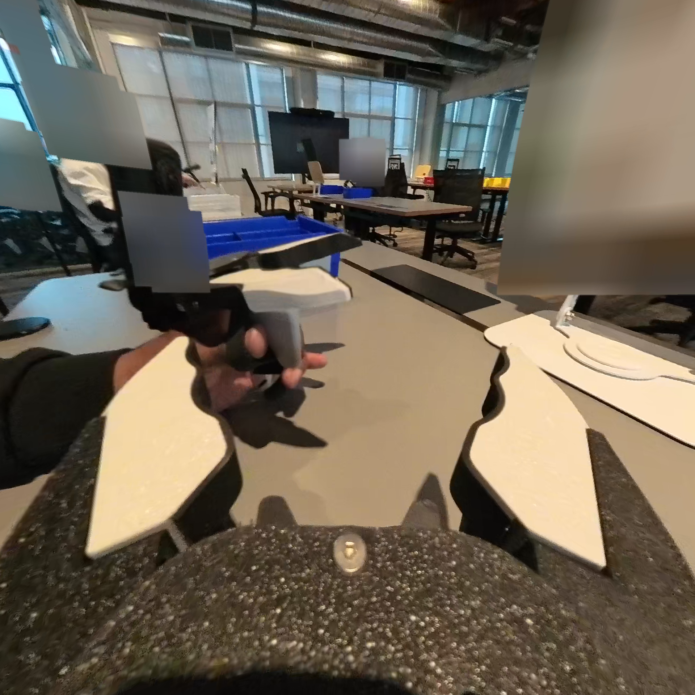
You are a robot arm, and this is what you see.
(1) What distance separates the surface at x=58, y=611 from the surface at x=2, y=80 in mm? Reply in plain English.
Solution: Going straight from the surface at x=58, y=611 to the surface at x=2, y=80 covers 7154 mm.
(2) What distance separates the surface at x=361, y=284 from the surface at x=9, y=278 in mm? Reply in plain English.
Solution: Going straight from the surface at x=361, y=284 to the surface at x=9, y=278 covers 4427 mm.
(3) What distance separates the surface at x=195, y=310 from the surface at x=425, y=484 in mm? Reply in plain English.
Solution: Going straight from the surface at x=195, y=310 to the surface at x=425, y=484 covers 187 mm.
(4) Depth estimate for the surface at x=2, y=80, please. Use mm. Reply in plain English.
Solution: The camera is separated from the surface at x=2, y=80 by 3996 mm.
